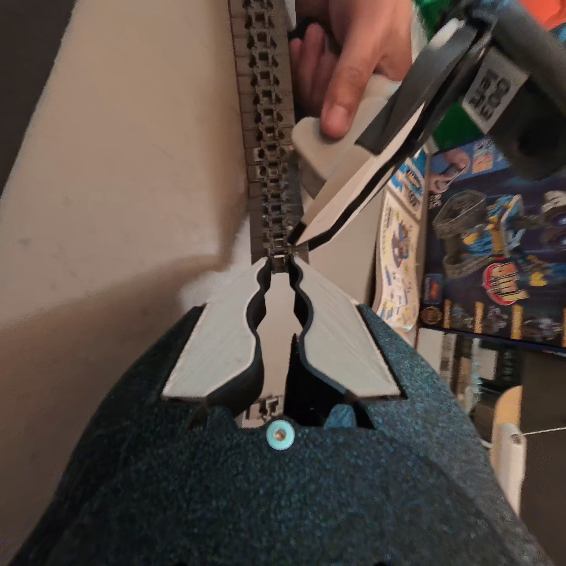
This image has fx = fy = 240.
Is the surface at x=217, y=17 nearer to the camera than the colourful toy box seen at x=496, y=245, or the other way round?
That's the surface at x=217, y=17.
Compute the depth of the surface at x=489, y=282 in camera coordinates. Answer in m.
Roughly 0.362 m.
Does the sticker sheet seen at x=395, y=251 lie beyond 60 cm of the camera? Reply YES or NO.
NO.
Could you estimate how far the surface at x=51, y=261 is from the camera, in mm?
Its depth is about 109 mm.
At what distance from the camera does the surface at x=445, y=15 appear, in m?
Around 0.176 m.
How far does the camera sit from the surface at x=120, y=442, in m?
That's 0.054 m.
